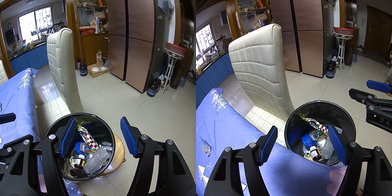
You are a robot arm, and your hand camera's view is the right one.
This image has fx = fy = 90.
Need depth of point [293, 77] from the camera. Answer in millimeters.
1612 millimeters
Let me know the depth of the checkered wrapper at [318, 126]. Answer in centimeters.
32.7 centimeters
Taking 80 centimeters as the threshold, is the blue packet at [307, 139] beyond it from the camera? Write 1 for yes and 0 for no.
0
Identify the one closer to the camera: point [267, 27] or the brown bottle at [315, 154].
point [267, 27]
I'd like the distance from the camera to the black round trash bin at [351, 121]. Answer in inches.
9.6 inches
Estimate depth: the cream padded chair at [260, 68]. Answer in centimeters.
30.5 centimeters
